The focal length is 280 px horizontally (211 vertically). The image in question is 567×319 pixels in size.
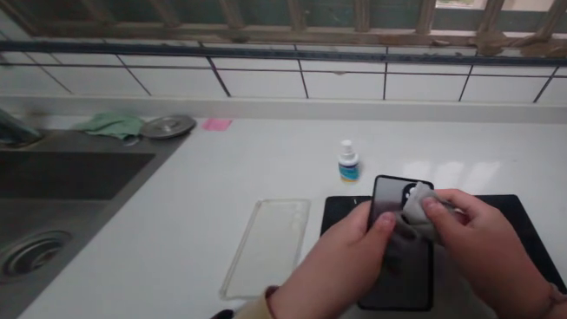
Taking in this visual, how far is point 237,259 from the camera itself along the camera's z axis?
0.395m

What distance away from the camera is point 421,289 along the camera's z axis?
0.277 meters

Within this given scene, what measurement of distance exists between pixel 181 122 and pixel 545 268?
65.5cm

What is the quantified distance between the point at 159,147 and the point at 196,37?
262mm

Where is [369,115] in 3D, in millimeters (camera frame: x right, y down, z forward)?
(161, -111, 510)

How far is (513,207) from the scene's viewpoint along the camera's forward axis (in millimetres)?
331

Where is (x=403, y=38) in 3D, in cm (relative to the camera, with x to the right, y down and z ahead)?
(17.9, -25.3, 37.6)

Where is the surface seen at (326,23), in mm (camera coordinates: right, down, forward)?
(73, -347, 497)

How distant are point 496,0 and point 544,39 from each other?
119 mm

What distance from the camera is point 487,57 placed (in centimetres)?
35.3

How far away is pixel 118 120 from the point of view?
632mm

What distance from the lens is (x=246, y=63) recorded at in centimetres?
50.4

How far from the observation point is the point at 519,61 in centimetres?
34.0

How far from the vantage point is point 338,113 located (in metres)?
0.534

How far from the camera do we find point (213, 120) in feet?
2.040
